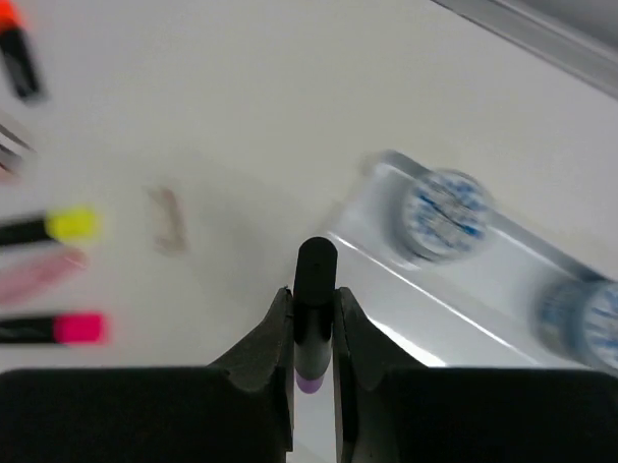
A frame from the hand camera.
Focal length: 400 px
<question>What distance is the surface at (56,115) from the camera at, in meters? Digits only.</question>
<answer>0.386</answer>
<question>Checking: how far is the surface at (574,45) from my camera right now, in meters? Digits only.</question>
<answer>0.370</answer>
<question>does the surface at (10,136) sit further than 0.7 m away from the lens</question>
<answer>No</answer>
